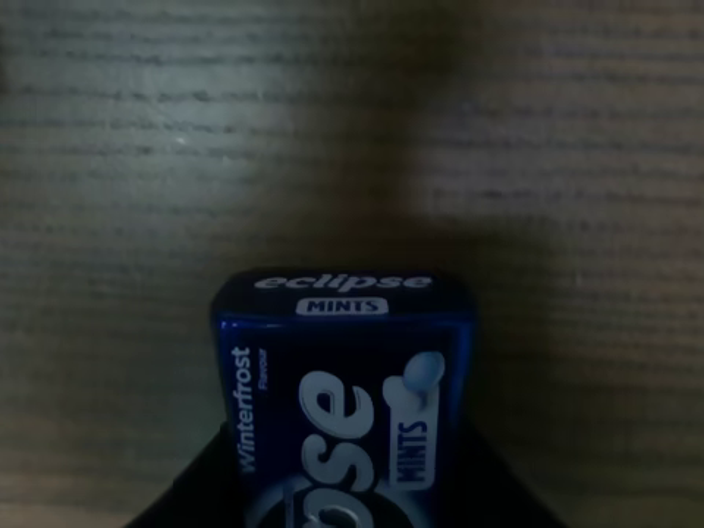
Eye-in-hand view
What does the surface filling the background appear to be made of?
It appears to be made of wood or a wood-grain material.
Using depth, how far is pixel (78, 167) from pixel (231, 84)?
Estimated: 31 mm.
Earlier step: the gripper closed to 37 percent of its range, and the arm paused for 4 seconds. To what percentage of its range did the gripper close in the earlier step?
37 percent
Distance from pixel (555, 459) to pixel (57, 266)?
Somewhere around 105 mm.
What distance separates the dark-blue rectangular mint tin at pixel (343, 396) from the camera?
Its depth is about 67 mm.
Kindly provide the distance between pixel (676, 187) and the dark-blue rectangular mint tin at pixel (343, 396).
I'd say 68 mm.
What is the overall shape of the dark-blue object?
It is rectangular with rounded corners.
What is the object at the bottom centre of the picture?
It is a container of Eclipse mints.
